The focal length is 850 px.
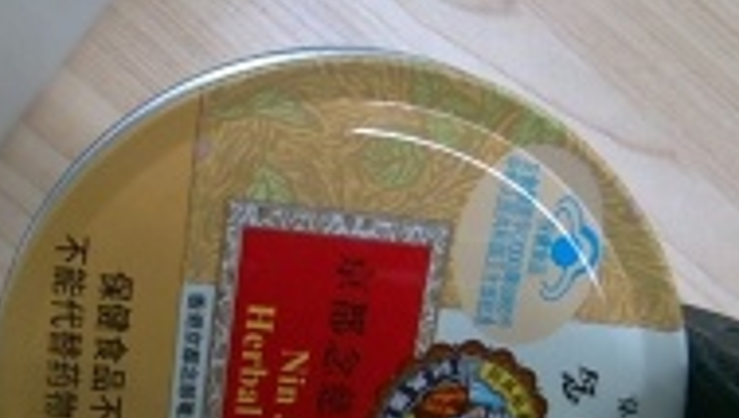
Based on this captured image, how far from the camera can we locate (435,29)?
0.25 m

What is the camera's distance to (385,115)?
0.221 ft

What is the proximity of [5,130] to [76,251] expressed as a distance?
17.6 centimetres

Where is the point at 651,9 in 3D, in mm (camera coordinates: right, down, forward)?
(78, -55, 260)

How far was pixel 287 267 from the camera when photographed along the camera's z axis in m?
0.07

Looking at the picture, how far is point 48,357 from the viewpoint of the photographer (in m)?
0.07

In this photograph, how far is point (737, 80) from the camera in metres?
0.27

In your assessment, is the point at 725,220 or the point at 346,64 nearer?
the point at 346,64

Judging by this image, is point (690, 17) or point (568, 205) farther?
point (690, 17)

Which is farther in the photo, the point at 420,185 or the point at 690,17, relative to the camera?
the point at 690,17

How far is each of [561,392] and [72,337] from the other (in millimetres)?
41

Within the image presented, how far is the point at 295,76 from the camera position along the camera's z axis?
66mm

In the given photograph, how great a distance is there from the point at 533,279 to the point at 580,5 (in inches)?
7.83

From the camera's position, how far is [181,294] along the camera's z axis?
0.07 metres

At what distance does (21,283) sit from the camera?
6.4 centimetres

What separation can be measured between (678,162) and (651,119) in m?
0.01

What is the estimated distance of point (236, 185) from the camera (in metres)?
0.07

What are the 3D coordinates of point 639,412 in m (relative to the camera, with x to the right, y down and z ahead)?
(0.023, 0.018, 0.075)

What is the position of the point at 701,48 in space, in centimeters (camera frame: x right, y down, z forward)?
(9.3, -4.4, 26.3)

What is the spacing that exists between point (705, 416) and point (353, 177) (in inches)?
1.55
